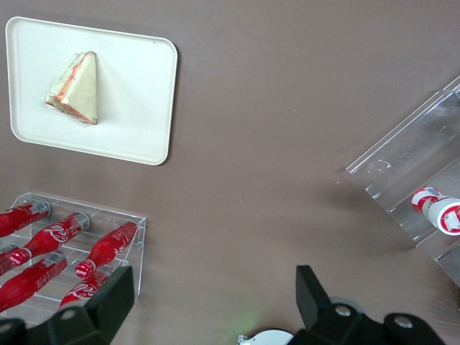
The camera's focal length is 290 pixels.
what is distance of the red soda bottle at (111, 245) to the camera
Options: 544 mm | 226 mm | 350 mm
544 mm
